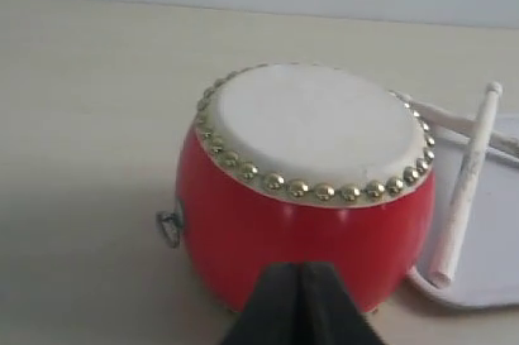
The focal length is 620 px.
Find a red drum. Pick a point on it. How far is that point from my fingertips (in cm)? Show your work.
Where the fingertips would meet: pixel (300, 308), depth ≈ 12.0 cm
Red drum: pixel (306, 161), depth ≈ 28.0 cm
Ahead = object depth − fingertip depth = 28.0 − 12.0 = 16.0 cm
Right of the fingertips ≈ 0.5 cm
Down from the fingertips ≈ -2.4 cm
Straight-line distance = √(ahead² + right² + down²) = √(16.0² + 0.5² + (-2.4)²) = 16.2 cm
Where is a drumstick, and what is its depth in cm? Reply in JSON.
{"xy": [450, 245], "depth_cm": 38.4}
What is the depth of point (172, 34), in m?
0.610
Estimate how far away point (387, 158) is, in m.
0.291
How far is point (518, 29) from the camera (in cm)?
74.7
